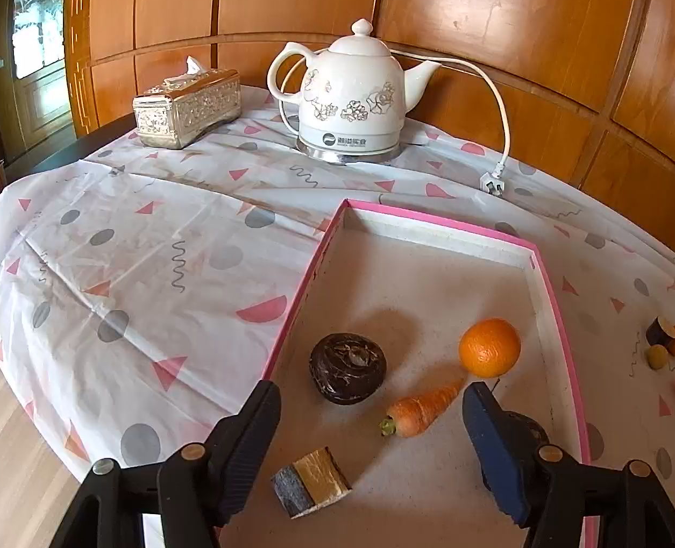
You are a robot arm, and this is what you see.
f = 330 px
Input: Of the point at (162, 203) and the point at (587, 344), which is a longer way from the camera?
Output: point at (162, 203)
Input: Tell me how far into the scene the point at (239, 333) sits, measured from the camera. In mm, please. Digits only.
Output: 218
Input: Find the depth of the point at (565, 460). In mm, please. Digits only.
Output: 58
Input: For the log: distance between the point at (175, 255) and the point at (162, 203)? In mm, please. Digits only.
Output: 107
